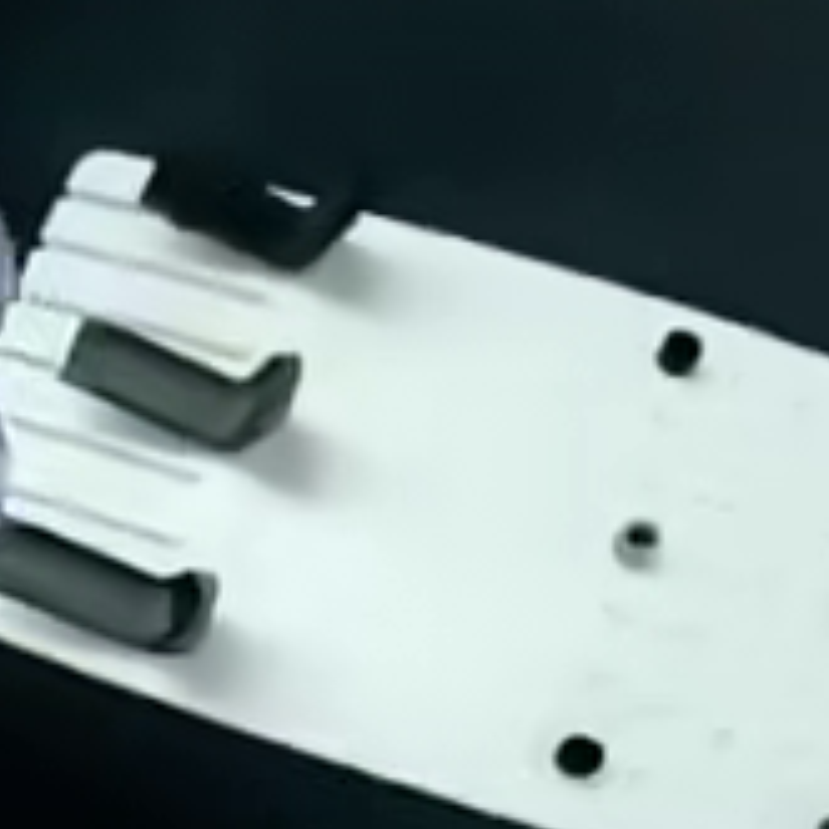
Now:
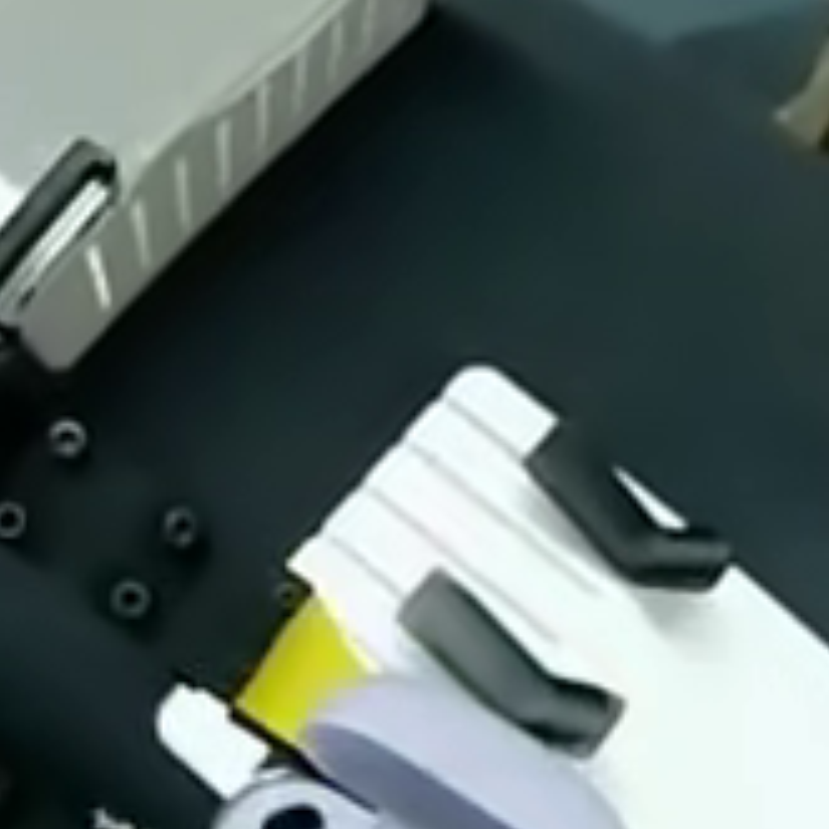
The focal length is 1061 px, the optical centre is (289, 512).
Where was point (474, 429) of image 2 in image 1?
[103, 206]
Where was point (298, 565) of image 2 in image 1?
out of view
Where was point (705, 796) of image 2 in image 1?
[459, 442]
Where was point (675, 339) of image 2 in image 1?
[280, 63]
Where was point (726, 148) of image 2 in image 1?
out of view
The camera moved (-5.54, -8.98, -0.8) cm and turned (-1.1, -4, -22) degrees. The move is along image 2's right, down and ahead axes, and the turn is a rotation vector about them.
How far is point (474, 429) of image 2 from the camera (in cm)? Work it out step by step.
Match in image 1: (103, 206)
Lens distortion: too large to triangulate
Estimated depth ≈ 34.0 cm
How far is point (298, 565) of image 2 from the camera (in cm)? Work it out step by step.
Match in image 1: out of view, so can't triangulate
Estimated depth ≈ 32.9 cm
